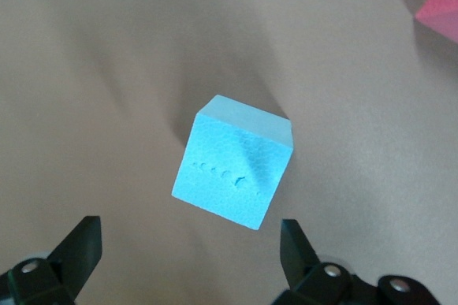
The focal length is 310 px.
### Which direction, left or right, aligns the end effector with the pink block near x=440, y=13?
I'd say right.

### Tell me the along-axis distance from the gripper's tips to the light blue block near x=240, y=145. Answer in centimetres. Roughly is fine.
Roughly 2 centimetres.

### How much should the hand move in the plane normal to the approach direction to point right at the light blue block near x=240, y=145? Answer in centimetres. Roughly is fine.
You'd move 3 centimetres to the right and 5 centimetres up.

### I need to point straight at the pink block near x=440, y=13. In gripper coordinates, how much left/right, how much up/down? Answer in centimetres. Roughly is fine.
To line the gripper up with the pink block near x=440, y=13 in its own frame, it should move 13 centimetres to the right and 12 centimetres up.

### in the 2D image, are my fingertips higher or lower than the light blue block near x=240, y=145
The fingertips are lower in the 2D image.

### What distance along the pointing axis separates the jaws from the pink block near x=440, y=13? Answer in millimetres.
I'd say 9 millimetres.

